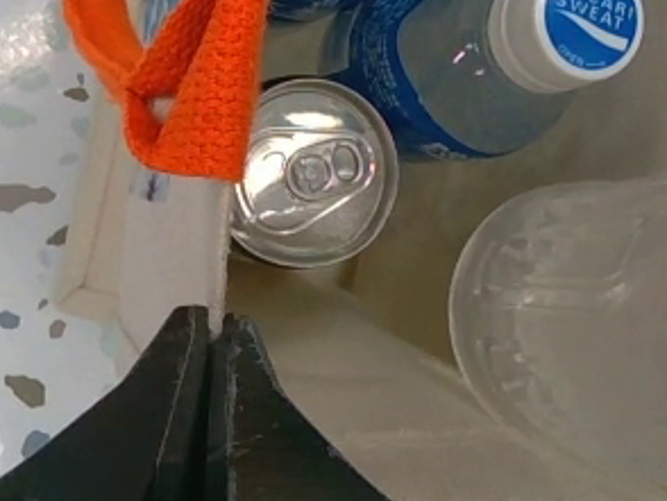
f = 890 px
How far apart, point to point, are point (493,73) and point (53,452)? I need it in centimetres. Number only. 16.4
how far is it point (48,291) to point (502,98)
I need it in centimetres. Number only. 22.5
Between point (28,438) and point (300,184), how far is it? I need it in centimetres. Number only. 20.0
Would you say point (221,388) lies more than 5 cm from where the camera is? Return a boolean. True
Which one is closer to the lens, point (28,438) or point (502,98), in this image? point (502,98)
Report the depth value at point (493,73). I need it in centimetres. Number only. 22.2
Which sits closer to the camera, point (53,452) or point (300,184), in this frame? point (53,452)
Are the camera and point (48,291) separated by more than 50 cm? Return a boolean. False
